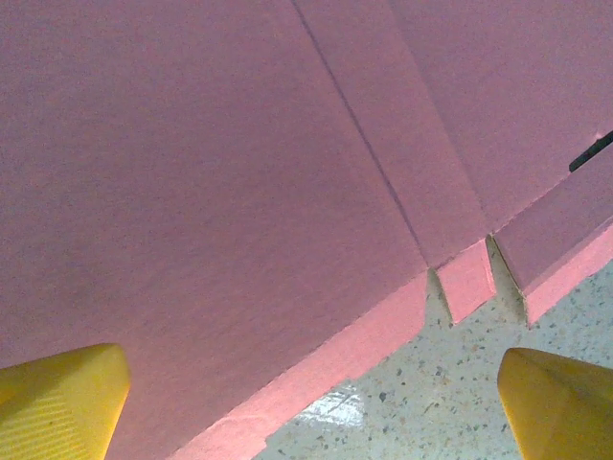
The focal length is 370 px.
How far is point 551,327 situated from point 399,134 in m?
0.122

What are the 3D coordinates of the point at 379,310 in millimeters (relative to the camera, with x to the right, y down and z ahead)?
(28, 31, 143)

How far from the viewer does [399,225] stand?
139 mm

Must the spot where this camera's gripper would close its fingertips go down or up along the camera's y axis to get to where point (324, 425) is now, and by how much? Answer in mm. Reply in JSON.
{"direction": "down", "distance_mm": 42}

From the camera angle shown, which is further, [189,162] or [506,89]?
[506,89]

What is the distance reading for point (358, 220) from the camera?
5.25 inches

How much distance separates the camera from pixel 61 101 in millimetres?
100

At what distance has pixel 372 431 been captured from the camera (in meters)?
0.152

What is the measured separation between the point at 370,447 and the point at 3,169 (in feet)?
0.528

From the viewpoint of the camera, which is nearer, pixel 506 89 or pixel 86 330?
pixel 86 330

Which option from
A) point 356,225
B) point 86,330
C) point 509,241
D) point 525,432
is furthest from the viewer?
point 509,241

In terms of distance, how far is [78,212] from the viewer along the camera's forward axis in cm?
10.6

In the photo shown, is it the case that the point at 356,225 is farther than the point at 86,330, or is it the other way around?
the point at 356,225

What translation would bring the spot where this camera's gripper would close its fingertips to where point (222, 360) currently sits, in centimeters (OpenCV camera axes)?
(-3.0, 1.1, 3.4)

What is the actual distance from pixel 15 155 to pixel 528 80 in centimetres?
17.6

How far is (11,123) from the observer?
9.7cm

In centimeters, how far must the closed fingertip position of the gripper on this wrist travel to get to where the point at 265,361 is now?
4.4

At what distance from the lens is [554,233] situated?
0.163 meters

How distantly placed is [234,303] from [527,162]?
0.129 metres

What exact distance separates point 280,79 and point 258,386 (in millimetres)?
105

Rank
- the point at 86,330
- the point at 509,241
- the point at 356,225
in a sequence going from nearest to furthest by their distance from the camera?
the point at 86,330, the point at 356,225, the point at 509,241

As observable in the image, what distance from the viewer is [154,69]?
105 millimetres

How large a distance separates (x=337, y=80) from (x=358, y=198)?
0.131 ft

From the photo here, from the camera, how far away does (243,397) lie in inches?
5.21

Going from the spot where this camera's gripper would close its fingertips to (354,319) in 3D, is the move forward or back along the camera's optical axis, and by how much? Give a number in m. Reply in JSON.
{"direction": "forward", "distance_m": 0.047}

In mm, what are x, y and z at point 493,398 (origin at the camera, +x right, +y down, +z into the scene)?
(86, 78, 170)

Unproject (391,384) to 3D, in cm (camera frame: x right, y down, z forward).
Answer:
(3.5, 6.3, 15.1)
